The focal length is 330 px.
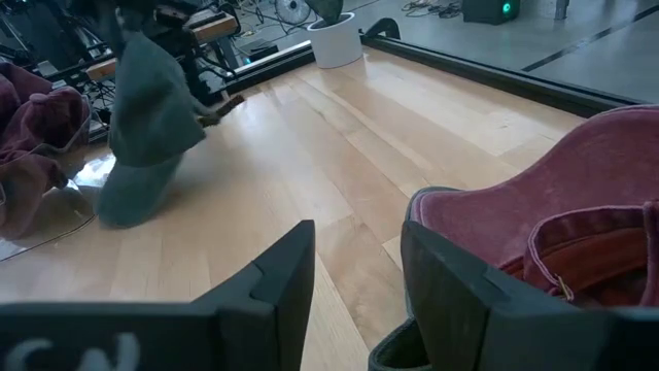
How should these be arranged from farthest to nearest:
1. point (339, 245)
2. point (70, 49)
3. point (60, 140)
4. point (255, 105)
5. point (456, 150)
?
point (70, 49) → point (255, 105) → point (60, 140) → point (456, 150) → point (339, 245)

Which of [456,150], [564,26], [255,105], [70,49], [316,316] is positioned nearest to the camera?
[316,316]

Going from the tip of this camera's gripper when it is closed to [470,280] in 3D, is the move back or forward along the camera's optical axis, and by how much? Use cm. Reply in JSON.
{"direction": "back", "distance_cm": 4.1}

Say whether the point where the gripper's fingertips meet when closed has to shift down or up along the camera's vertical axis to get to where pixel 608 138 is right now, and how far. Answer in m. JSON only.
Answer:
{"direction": "up", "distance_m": 0.048}

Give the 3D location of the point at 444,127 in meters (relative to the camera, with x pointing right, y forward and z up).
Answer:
(0.136, 0.391, 0.068)

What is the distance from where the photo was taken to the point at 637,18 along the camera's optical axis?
250.9cm

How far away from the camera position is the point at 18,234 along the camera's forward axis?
41.5 centimetres

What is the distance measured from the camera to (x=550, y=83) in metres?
0.382

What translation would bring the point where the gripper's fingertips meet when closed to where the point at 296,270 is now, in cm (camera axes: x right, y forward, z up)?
(-1.7, -3.8, 0.1)

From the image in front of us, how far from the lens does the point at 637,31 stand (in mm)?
2351

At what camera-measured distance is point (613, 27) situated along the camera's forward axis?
8.229 feet

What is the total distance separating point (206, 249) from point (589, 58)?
2.837 meters

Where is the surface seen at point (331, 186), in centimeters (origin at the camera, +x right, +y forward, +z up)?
(0.4, 35.8, 0.0)

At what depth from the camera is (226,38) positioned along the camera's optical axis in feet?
6.296

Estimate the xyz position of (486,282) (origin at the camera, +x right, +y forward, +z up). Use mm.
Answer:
(32, 67, -19)

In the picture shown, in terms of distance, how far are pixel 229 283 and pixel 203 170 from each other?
1.406ft

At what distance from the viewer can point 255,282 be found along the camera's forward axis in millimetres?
66

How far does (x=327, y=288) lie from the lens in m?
0.255

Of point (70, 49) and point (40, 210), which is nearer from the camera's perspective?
point (40, 210)

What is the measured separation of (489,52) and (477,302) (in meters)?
3.174

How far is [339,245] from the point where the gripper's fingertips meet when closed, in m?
0.180

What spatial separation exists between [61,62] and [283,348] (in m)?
2.444

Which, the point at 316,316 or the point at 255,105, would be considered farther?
the point at 255,105

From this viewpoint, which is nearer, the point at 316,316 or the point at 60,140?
the point at 316,316

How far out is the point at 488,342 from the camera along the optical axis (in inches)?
2.41

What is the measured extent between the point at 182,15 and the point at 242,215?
0.295 m

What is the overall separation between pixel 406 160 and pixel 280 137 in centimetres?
19.8
